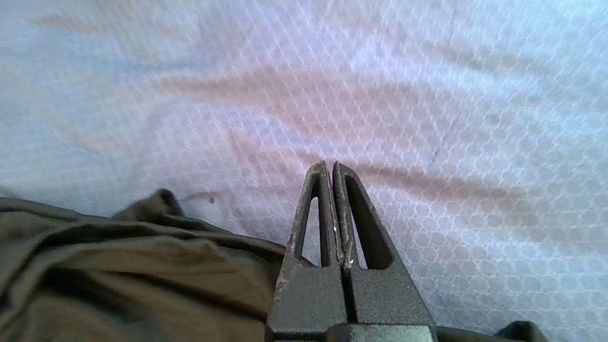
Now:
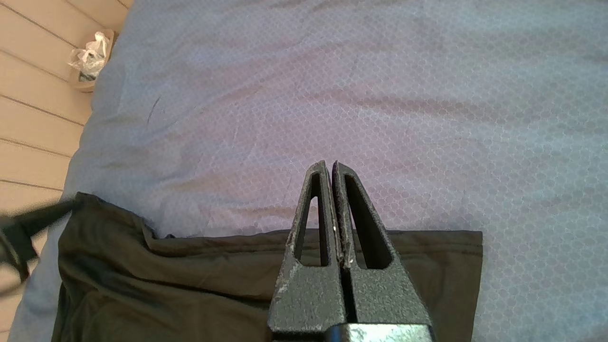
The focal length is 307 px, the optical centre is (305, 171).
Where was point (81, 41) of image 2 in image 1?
out of view
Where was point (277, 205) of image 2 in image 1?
[403, 168]
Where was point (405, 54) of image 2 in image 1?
out of view
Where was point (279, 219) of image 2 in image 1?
[405, 197]
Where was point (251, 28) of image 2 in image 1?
out of view
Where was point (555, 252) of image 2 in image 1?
out of view
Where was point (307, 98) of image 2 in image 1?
out of view
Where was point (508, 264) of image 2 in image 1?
out of view
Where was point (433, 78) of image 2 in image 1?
out of view
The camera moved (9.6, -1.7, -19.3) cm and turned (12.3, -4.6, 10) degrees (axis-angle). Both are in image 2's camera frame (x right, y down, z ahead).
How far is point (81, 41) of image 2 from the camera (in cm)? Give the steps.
In image 1: out of view, so can't triangulate
Depth by eye ≈ 108.7 cm
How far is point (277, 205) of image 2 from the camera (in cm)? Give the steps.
In image 1: (403, 168)
Lens distortion: small
Corrected for the turn = (403, 168) rotated by (-12.3, 4.6, -10) degrees = (436, 215)
Shift in x = 436 − 277 = 159 px
Pixels from centre = 436 − 305 = 131 px
Depth = (focal length × move right − pixels from centre × move ahead) / shift = (307 × 9.6 − 131 × (-19.3)) / 159 = (2947.2 − (-2528.3)) / 159 = 5475.5 / 159 = 34.4 cm
